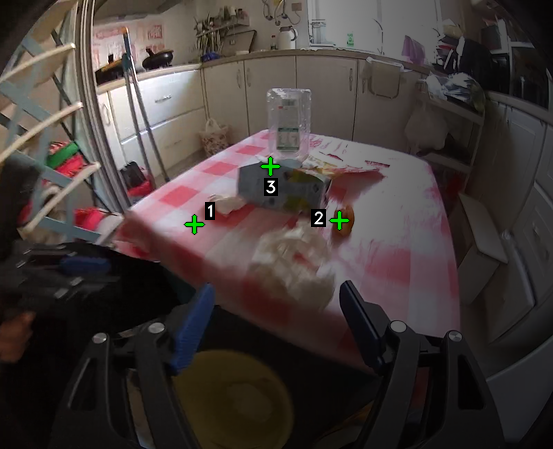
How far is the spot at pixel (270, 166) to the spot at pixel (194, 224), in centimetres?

13.0

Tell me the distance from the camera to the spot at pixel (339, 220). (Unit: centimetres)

24.6

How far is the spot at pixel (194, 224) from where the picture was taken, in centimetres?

27.5

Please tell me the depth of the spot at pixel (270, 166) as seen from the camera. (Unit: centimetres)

27.5

